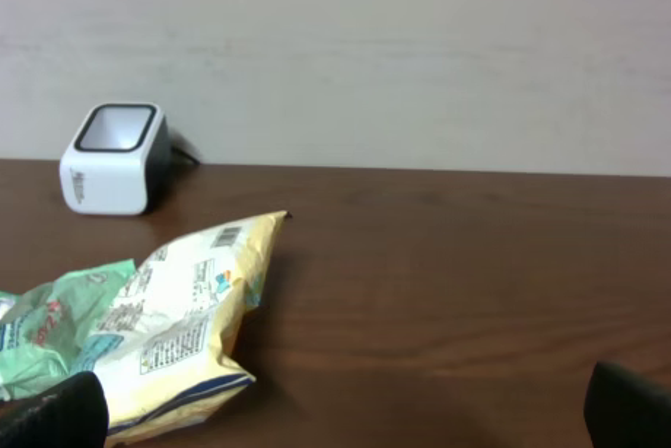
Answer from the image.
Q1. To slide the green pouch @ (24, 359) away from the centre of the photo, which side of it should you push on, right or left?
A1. right

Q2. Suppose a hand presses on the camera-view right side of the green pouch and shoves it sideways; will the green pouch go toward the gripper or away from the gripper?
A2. away from the gripper

